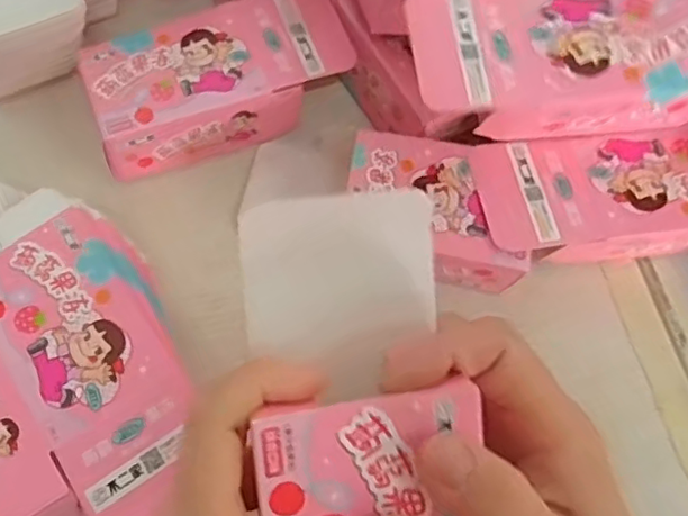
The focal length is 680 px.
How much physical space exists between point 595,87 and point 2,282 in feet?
1.055

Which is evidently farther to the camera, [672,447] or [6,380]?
[672,447]

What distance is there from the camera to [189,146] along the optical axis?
0.419m

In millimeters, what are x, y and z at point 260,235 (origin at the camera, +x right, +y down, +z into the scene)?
(-31, -7, 233)

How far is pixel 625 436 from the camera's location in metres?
0.411

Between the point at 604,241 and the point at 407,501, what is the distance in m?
0.234

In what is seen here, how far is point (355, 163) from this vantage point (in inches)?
15.84

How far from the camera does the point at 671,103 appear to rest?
405 millimetres

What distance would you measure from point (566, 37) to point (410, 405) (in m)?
0.253

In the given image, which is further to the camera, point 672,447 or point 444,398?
point 672,447

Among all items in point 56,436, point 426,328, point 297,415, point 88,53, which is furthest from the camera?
point 88,53

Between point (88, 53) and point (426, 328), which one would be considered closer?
point (426, 328)

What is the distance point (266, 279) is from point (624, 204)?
250 millimetres

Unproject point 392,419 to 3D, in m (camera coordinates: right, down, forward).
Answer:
(0.013, 0.050, 0.208)

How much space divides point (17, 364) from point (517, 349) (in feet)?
0.749

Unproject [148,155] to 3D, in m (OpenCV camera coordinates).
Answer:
(-0.124, -0.063, 0.411)

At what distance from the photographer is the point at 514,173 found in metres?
0.409

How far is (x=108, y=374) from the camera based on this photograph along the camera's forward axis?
1.000ft

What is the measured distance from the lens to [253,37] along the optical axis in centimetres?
42.4

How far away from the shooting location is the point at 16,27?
0.377m

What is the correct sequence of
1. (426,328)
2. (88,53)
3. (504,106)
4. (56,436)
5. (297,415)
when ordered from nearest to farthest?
(297,415) → (426,328) → (56,436) → (504,106) → (88,53)

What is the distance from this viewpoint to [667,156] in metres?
0.425

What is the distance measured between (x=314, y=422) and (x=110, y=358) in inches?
5.83
